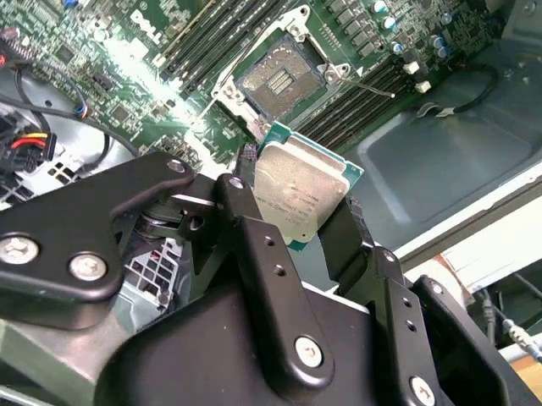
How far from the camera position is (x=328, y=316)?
0.278 feet

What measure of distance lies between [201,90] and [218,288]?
239 mm

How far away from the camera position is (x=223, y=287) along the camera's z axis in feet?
0.256

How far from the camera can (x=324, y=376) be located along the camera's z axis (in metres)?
0.060

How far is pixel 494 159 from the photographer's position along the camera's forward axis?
0.663ft

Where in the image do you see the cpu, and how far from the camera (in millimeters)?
[296,199], 150 millimeters

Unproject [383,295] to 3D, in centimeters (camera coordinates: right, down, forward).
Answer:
(3.3, 2.8, 9.7)

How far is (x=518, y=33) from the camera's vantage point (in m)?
0.209

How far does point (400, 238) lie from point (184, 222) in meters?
0.147

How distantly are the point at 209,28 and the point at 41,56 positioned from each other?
0.448 ft

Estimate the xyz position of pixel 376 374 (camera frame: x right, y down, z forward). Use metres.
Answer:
(0.024, 0.039, 0.075)

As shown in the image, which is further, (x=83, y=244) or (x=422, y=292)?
(x=422, y=292)

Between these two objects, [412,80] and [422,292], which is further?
[412,80]

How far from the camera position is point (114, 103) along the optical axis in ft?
0.938

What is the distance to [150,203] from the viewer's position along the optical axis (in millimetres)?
93

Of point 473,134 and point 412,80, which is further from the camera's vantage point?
point 412,80

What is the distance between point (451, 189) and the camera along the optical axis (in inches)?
8.18

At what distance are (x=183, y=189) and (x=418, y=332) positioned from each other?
0.078 m
